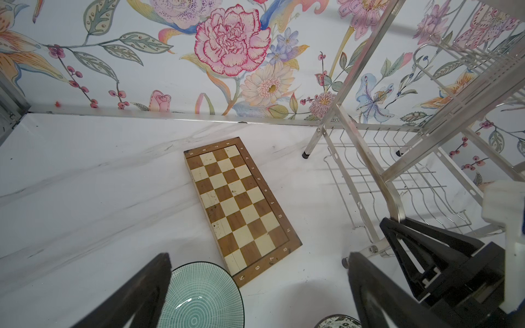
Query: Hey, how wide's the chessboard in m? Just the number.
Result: 0.120
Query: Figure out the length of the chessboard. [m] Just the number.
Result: 0.238
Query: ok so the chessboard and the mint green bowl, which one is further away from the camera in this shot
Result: chessboard
